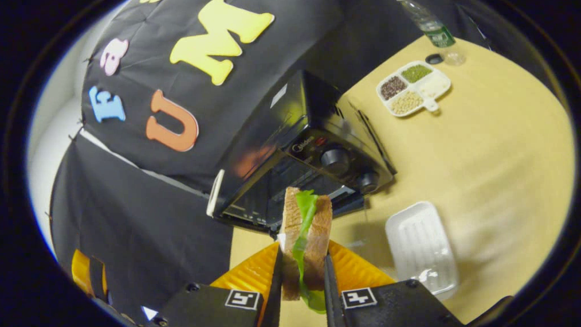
- What's the depth of the sandwich at column 305, row 229 in this frame?
- 4.6 inches.
- Let me check the distance from the sandwich at column 305, row 229 to the tray at column 421, row 246.
- 7.7 inches.
- checking depth order, the tray at column 421, row 246 or the spot at column 266, row 262 nearer the camera?
- The spot at column 266, row 262.
- Quick one: depth of the oven at column 302, row 143?
- 8.3 inches.
- Let me know whether the spot at column 237, row 41 is farther from the camera than 7.1 inches. Write 1 for yes and 0 for no.
- 1
- What is the distance between the camera and the spot at column 196, row 101?
- 23.3 inches.
